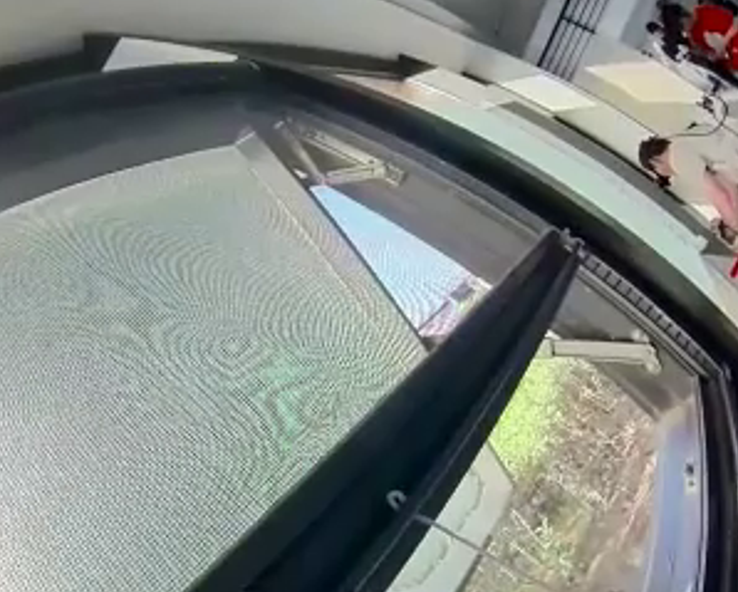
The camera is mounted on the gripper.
What's the front-to-back distance from the bar at pixel (461, 400) to the spot at (73, 583), relative to the camera (centimeters)? Round it. Say it as you would aloud.

six centimetres

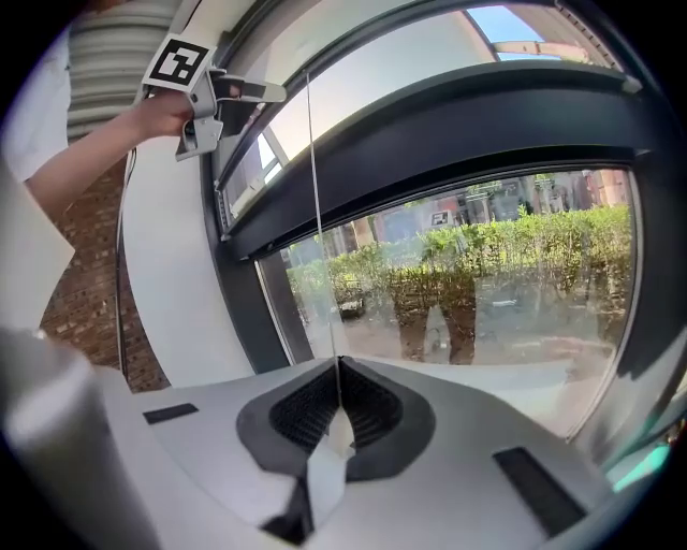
What's the front-to-back distance from the spot at (322, 370) to the spot at (383, 167), relative to the camera (centimeters)? Round it. Say it as you would aloud.

six centimetres

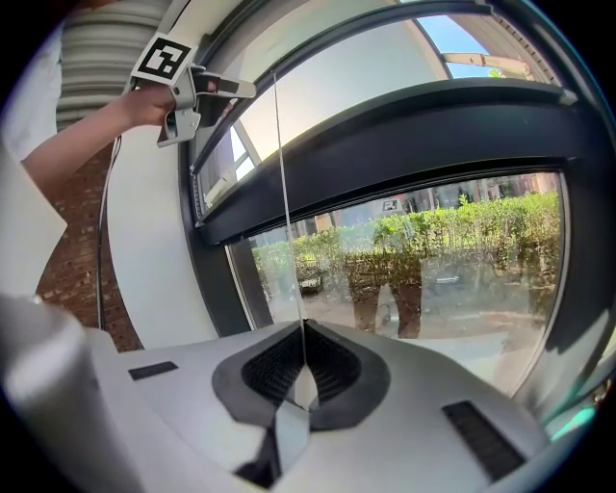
What's the front-to-back distance from the spot at (238, 192) to the spot at (242, 276), relative to the camera (centimeters)? Round it. Say it as you would aloud.

twenty-eight centimetres

